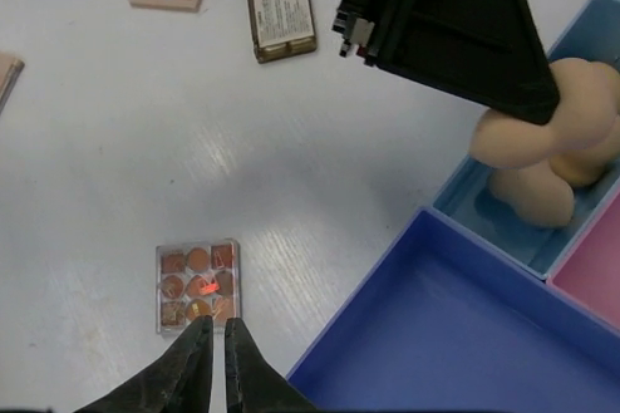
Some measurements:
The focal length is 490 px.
Hey, if someone wanted to slide the brown-gold palette so it lines up with the gripper, would they push it right or left in the photo?
Answer: Left
fingertips past the brown-gold palette after moving the gripper 50 cm forward? Reply YES or NO.
Answer: YES
